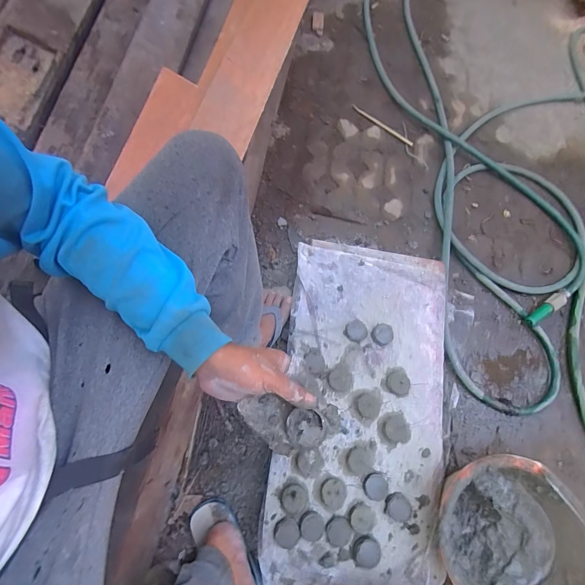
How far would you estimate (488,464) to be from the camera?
56.9cm

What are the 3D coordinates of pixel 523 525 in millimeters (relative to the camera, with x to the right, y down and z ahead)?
(415, 418, 607)

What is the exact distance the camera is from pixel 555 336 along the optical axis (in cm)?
81.0

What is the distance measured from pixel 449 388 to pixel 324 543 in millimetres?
411

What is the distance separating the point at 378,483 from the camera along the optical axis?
0.622 metres

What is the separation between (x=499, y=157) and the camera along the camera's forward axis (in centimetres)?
91.9

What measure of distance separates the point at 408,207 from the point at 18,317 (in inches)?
32.87

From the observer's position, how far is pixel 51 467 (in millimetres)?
330

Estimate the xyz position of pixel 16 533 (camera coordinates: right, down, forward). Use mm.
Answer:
(-257, 224, 315)

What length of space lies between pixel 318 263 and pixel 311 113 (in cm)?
48.8

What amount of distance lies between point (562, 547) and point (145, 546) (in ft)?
2.314

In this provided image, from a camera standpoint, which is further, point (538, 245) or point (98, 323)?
point (538, 245)

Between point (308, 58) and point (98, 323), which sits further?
point (308, 58)

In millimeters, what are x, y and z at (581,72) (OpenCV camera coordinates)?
(873, -666, 1026)

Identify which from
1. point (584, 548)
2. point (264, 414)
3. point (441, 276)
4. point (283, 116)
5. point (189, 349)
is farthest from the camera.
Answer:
point (283, 116)

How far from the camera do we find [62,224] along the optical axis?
0.334 m

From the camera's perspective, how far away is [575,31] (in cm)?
101.8

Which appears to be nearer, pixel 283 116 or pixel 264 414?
pixel 264 414

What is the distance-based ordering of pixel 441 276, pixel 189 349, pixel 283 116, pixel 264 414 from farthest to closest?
pixel 283 116 > pixel 441 276 > pixel 264 414 > pixel 189 349

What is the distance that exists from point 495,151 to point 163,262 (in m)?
0.951

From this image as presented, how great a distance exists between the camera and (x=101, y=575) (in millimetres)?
384

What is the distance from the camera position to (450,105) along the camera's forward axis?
1.012 metres

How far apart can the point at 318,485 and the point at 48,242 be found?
0.574 m
